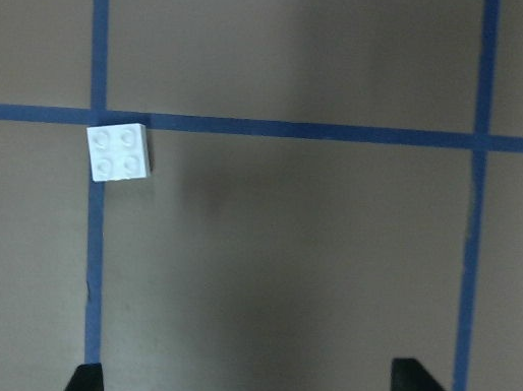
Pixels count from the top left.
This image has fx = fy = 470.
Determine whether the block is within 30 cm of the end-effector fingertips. Yep.
